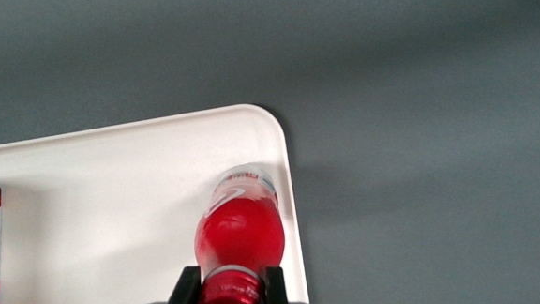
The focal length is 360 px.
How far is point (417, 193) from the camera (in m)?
0.320
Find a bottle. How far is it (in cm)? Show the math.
Pixel: (239, 228)
Edges: (198, 263), (279, 263)
Span in pixels = 279 - 198 = 81 px
Actual span ≈ 3.9 cm
Distance from the camera = focal length * actual span / span in pixels = 360 * 3.9 / 81 = 17.3 cm
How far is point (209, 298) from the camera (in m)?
0.124
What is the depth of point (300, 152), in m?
0.316
